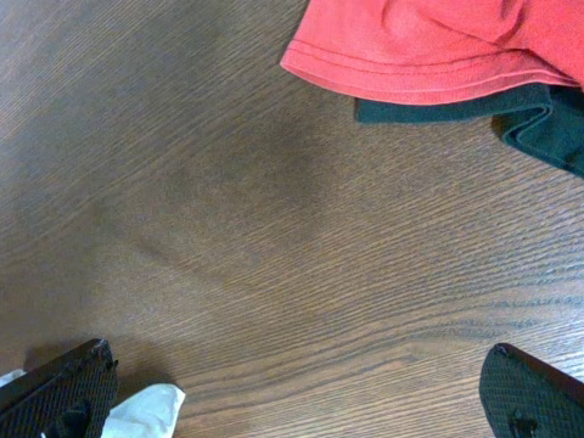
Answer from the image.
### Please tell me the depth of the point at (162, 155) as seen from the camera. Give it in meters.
0.283

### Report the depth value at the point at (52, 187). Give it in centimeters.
32.8

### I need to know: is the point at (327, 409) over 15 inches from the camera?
no

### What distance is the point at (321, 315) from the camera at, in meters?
0.241

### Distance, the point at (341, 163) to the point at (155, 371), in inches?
8.0

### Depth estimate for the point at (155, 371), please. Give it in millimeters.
293

